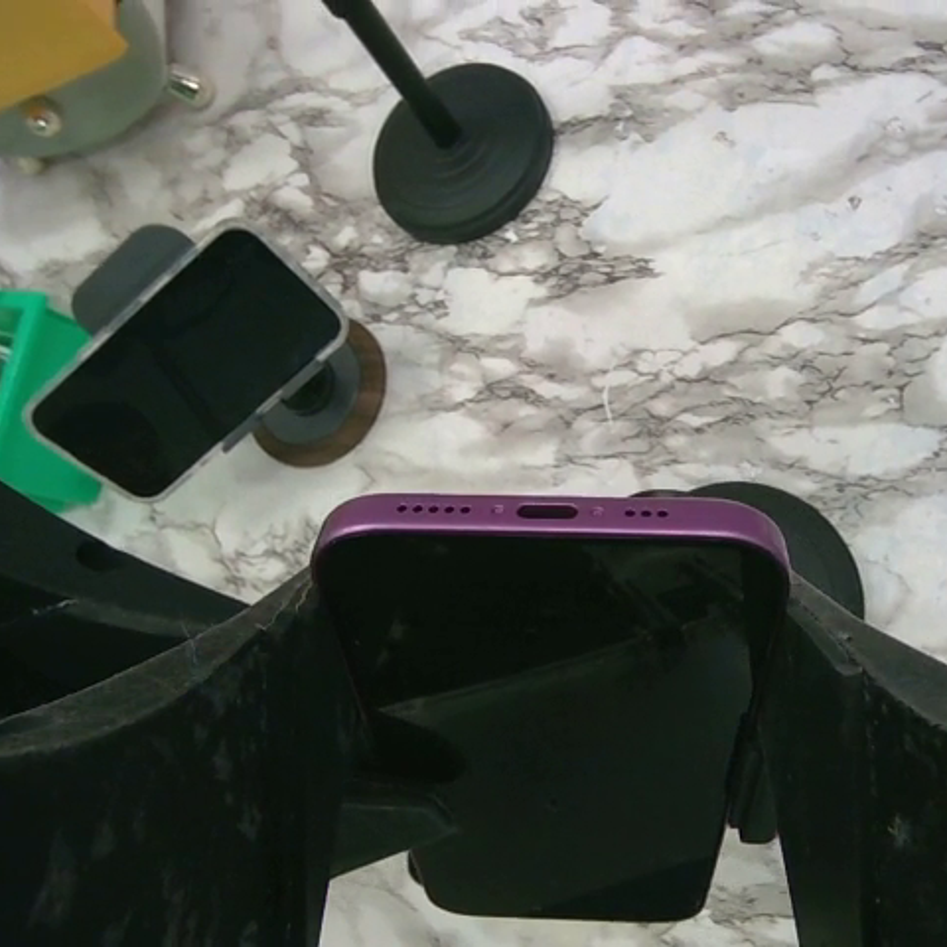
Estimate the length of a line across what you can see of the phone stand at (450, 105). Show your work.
Real size ~ 9.0 cm
Opposite edges: (385, 124), (529, 84)
Apparent size = sqrt((529 - 385)**2 + (124 - 84)**2) = 149 px
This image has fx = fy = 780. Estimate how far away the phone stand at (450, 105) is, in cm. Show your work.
Depth = focal length * real size / apparent size = 780 * 9.0 / 149 = 47.1 cm
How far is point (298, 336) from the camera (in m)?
0.38
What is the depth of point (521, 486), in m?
0.41
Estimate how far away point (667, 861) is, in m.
0.17
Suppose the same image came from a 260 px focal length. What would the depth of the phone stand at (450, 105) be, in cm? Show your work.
Depth = focal length * real size / apparent size = 260 * 9.0 / 149 = 15.7 cm
